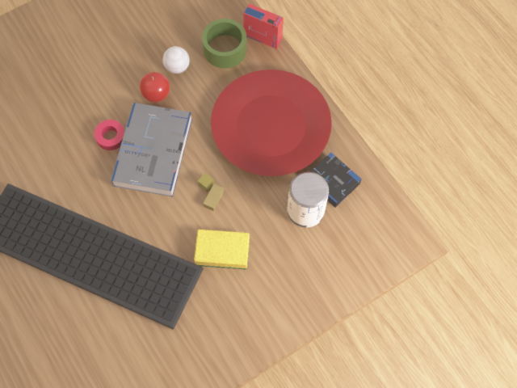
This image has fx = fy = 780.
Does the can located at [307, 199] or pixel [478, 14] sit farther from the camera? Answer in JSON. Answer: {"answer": "pixel [478, 14]"}
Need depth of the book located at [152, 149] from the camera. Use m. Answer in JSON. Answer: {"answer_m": 1.58}
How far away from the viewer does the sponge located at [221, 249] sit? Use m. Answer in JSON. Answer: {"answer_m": 1.49}
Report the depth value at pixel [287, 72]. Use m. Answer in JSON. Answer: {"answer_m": 1.66}
